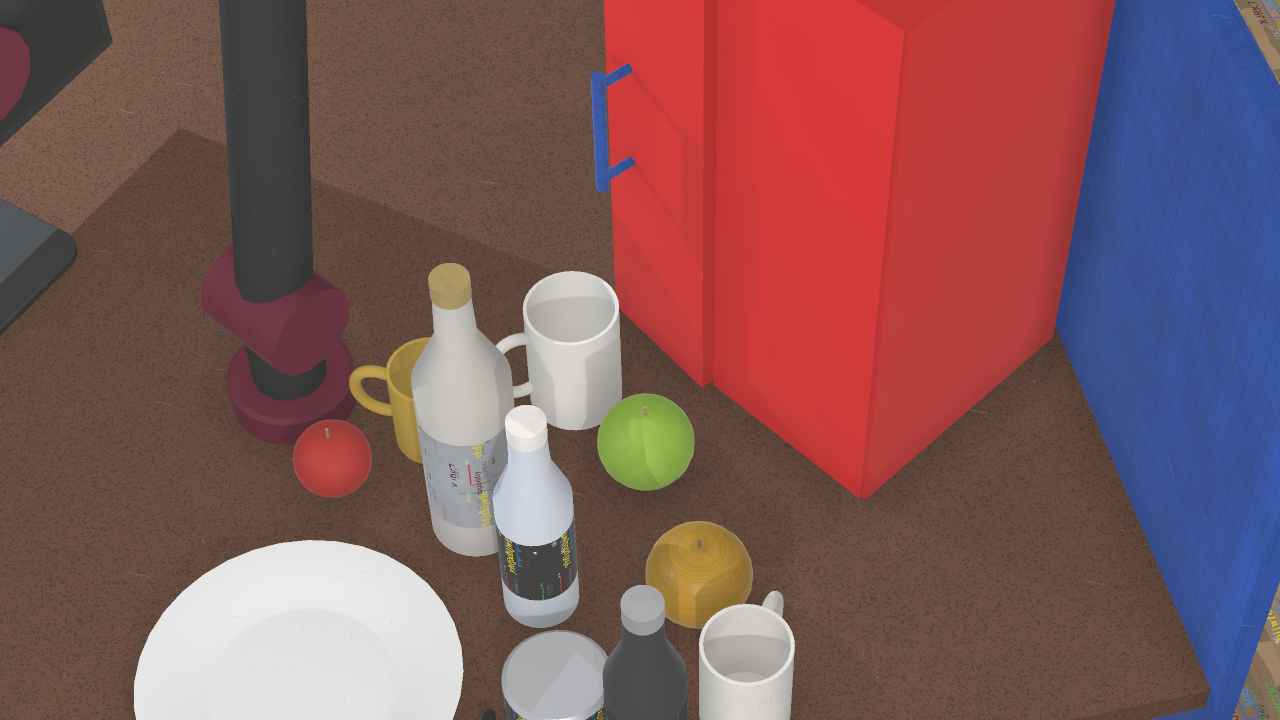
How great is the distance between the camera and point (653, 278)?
2004 millimetres

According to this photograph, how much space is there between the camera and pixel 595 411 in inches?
78.91

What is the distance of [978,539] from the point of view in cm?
194.3

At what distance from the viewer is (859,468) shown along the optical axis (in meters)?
1.94

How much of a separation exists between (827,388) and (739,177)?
19.6 centimetres

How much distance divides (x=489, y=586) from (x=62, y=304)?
0.49 m

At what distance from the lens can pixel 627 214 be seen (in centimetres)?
197.9

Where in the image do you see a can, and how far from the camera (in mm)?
[554, 678], 1829 mm

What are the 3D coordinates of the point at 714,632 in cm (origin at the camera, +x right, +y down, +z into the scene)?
(5.6, 20.3, 180.1)

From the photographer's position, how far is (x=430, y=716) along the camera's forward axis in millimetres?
1832

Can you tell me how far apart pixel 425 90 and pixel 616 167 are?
414mm

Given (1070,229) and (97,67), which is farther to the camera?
(97,67)

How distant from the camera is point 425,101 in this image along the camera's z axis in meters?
2.26

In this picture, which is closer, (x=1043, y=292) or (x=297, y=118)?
(x=297, y=118)

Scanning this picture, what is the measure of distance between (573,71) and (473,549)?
0.55m

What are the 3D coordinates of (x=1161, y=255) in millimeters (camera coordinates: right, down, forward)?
(386, -77, 1784)

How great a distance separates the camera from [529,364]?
1987 millimetres

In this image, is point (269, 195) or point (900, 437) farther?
point (900, 437)
